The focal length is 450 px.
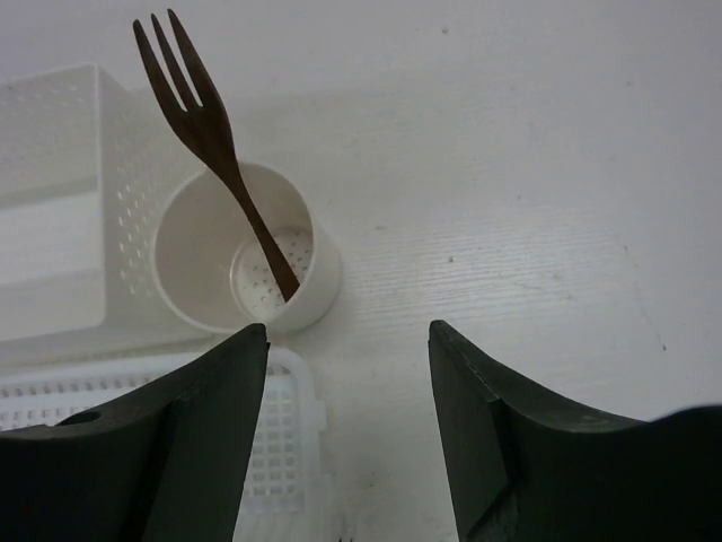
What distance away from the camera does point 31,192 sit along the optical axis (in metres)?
0.296

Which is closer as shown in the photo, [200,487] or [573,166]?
[200,487]

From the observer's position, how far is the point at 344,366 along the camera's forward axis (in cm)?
25.7

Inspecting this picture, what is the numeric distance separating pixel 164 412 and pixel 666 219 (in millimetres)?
276

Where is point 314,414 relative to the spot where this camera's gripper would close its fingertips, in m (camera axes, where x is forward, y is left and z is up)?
(0.097, 0.022, -0.059)

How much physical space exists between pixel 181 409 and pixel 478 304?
20.1 centimetres

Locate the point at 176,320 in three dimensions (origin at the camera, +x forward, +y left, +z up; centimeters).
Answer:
(21.9, 9.2, -2.3)

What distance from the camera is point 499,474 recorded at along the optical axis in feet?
0.240

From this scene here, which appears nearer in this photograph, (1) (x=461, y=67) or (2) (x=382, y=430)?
(2) (x=382, y=430)

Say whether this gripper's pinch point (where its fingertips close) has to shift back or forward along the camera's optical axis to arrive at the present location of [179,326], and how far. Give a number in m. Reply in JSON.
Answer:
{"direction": "forward", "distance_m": 0.074}

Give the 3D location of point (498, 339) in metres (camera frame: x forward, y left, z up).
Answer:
(0.250, -0.076, -0.037)

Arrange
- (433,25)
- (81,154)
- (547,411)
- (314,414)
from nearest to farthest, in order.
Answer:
(547,411) < (314,414) < (81,154) < (433,25)

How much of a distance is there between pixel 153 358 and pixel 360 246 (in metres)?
0.138

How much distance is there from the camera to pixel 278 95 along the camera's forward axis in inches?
11.62

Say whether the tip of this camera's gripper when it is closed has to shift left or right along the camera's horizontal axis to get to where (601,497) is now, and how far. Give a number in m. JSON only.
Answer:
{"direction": "right", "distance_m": 0.031}

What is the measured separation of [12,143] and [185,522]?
10.29 inches

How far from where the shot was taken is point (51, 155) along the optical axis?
26.4 cm

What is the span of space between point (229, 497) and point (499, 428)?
0.071 m

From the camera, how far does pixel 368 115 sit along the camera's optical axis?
11.22 inches

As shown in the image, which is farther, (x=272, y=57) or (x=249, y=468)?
(x=272, y=57)

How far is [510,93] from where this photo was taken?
10.89 inches

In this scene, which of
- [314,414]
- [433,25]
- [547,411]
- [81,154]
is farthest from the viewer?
[433,25]

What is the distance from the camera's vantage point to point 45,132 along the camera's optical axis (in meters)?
0.241

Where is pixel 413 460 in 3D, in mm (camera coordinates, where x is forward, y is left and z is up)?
(243, -27, -102)

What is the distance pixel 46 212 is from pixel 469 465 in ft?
1.054

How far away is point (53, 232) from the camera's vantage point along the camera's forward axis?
0.293m

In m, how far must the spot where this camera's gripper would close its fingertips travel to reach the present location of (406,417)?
0.119
